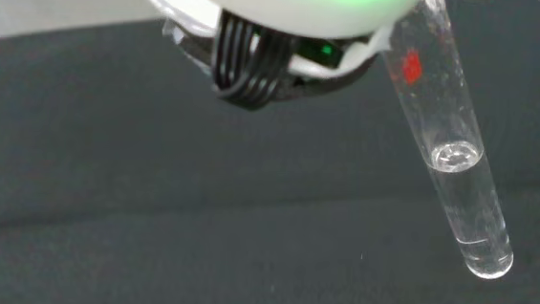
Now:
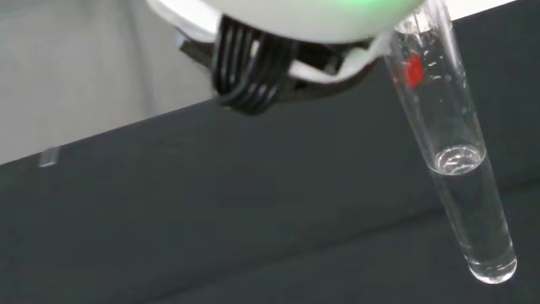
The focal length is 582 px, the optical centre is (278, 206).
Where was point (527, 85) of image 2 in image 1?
out of view
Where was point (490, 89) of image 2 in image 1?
out of view
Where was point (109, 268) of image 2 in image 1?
[226, 161]
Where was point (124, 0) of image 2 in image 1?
out of view
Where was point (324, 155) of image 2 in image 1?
[499, 86]
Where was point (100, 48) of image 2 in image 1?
out of view
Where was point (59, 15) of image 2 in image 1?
out of view
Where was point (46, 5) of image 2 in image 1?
out of view
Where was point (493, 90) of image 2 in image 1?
out of view
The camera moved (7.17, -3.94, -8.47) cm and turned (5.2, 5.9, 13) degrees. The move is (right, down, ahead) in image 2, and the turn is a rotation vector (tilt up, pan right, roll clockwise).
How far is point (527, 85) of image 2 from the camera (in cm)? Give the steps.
Match in image 1: out of view, so can't triangulate
Depth ≈ 66.0 cm
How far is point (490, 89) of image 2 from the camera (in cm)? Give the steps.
Match in image 1: out of view, so can't triangulate
Depth ≈ 66.9 cm
